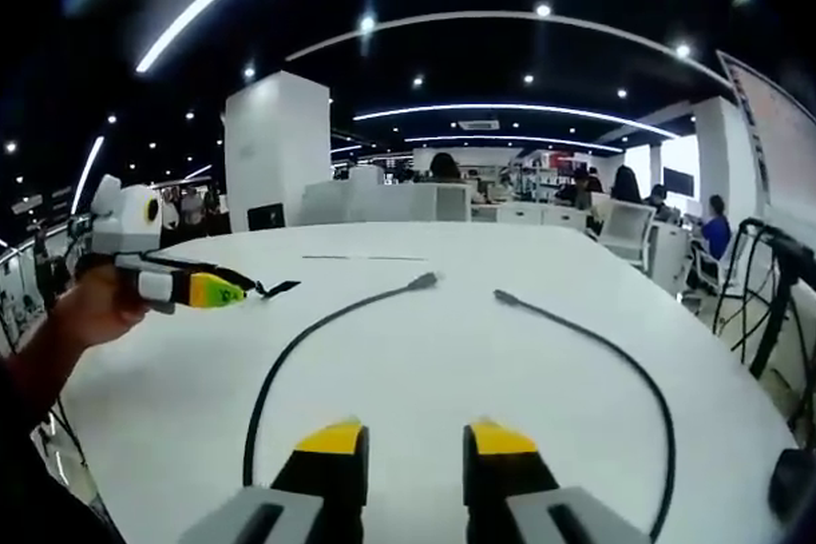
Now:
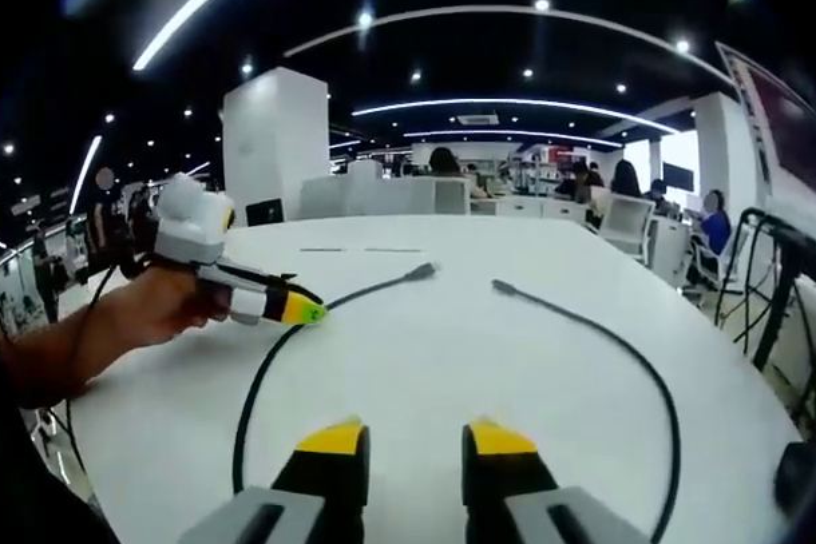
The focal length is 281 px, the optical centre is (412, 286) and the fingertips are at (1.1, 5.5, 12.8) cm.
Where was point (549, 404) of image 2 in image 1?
[549, 413]
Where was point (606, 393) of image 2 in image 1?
[605, 403]
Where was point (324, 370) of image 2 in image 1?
[330, 379]
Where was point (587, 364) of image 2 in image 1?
[587, 374]
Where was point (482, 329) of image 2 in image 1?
[484, 340]
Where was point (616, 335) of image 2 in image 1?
[616, 345]
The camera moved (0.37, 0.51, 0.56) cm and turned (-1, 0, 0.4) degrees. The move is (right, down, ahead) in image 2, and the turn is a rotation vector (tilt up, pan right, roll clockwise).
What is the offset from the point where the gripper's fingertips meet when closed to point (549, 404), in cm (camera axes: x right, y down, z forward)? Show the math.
Same point in image 1: (549, 413)
Lens distortion: too large to triangulate
Depth by eye: about 15.1 cm
Right of the camera: about 8.6 cm
Down from the camera: about 7.4 cm
Offset = (right, down, depth) - fingertips = (8.6, 7.4, 15.1) - (1.1, 5.5, 12.8) = (7.5, 1.9, 2.3) cm
Between the fingers? no
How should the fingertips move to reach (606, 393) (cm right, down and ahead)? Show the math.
Same point in image 1: (605, 403)
Lens distortion: too large to triangulate
Depth by eye: about 14.8 cm
Right of the camera: about 13.2 cm
Down from the camera: about 7.3 cm
Offset = (right, down, depth) - fingertips = (13.2, 7.3, 14.8) - (1.1, 5.5, 12.8) = (12.1, 1.8, 2.0) cm
Between the fingers? no
